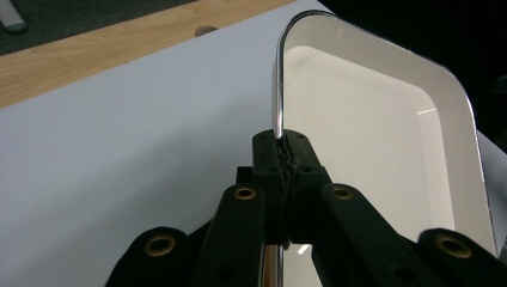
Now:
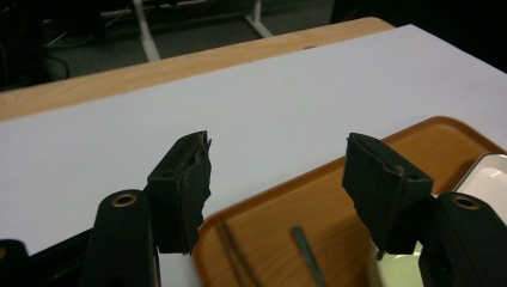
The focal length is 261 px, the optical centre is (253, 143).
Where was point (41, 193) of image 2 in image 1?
out of view
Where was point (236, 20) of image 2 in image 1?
out of view
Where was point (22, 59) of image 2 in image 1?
out of view
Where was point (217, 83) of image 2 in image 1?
[83, 101]
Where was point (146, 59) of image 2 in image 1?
out of view
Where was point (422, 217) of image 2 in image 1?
on the gripper
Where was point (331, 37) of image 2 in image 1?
[229, 12]
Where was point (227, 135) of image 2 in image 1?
[107, 184]
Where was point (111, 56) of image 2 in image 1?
out of view
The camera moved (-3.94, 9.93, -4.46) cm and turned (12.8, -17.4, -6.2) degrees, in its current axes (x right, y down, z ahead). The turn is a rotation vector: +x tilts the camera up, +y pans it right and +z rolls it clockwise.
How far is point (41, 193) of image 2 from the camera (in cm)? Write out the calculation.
In image 1: out of view, so can't triangulate
Depth ≈ 25.8 cm
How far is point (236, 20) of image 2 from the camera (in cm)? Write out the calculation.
In image 1: out of view, so can't triangulate
Depth ≈ 185.8 cm
